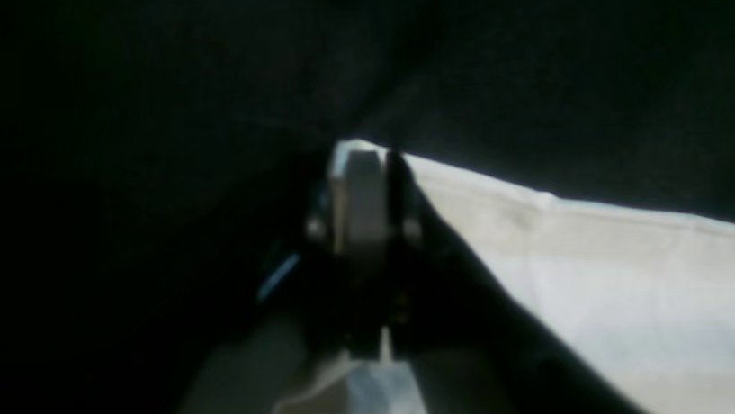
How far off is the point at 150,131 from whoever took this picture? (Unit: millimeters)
112 millimeters
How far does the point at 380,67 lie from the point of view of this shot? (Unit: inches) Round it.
5 inches
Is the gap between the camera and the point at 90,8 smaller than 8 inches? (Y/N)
Y
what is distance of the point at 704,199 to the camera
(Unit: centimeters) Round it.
14 centimeters
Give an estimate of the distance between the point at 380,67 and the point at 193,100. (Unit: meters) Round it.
0.05 meters
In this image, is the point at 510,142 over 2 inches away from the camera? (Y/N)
Y
